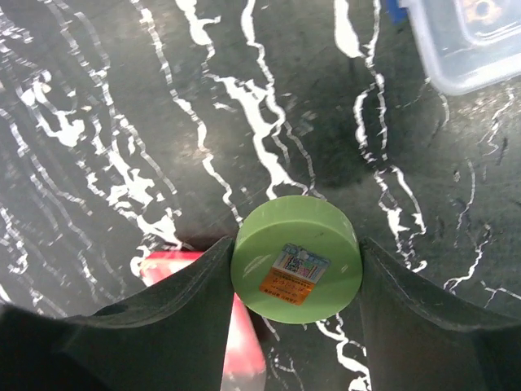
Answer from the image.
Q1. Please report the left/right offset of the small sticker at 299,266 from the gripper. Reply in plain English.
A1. Maybe 0.1 centimetres right.

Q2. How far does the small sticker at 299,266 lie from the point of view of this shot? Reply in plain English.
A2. 12.9 centimetres, roughly.

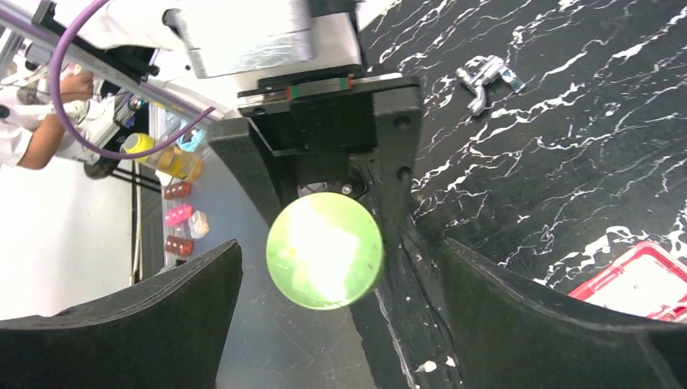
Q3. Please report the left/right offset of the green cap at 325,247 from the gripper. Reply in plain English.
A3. Maybe 0.6 centimetres left.

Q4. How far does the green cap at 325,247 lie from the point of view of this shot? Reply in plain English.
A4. 14.6 centimetres, roughly.

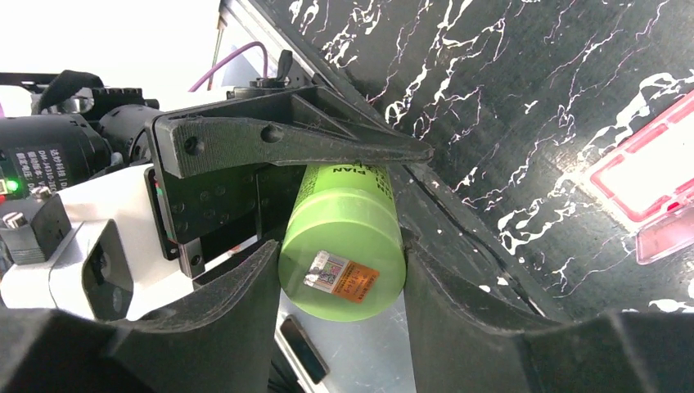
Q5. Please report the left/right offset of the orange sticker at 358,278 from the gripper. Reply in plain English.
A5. Maybe 0.6 centimetres right.

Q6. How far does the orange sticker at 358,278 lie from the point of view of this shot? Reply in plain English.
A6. 13.4 centimetres, roughly.

